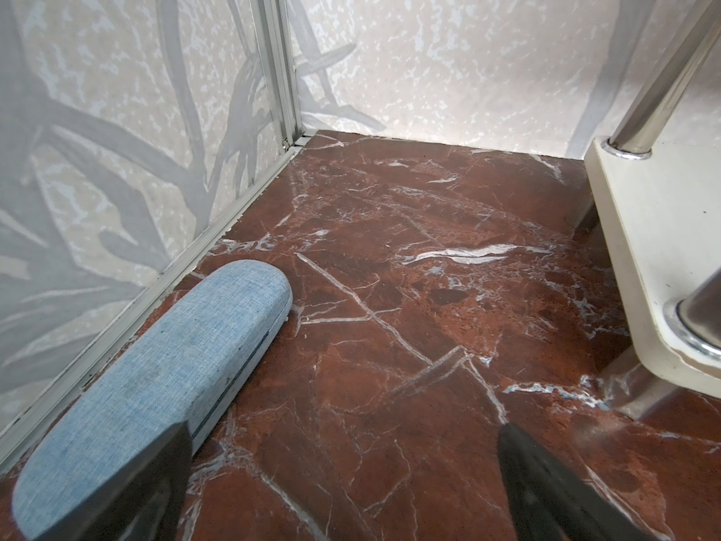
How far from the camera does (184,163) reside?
1.054 ft

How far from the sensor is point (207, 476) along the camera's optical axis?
15.5cm

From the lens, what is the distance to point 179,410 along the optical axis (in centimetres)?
14.3

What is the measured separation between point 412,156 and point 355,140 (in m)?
0.084

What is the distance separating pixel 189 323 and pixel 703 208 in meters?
0.308

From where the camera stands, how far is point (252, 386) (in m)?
0.186

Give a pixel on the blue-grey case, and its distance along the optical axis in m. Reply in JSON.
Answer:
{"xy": [160, 374], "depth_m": 0.151}

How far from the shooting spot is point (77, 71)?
21.7 centimetres

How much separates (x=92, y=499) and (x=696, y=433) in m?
0.261

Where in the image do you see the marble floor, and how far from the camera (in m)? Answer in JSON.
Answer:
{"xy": [384, 281], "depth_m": 0.243}

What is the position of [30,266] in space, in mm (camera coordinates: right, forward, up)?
(-243, 213, 3)

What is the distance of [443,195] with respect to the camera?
318mm

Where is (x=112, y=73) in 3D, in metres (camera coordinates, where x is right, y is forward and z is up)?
(-0.203, 0.240, 0.151)

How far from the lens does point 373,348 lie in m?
0.203

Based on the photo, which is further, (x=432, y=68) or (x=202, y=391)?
(x=432, y=68)

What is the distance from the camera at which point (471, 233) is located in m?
0.279

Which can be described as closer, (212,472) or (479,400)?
(212,472)

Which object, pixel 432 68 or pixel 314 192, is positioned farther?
pixel 432 68

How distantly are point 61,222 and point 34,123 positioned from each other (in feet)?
0.215
